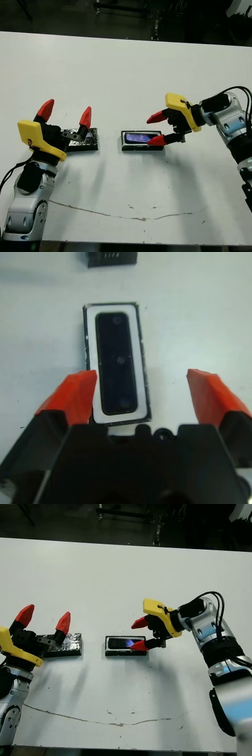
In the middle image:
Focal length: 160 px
**Question:** From where this photo was taken, how far away is the box at (90, 357)?
**Answer:** 13.7 cm

**Question:** Would you say pixel (181, 379) or pixel (113, 397) is farther from the camera?
**Answer:** pixel (181, 379)

**Question:** distance from camera to pixel (59, 326)?
**Answer:** 16.6 cm

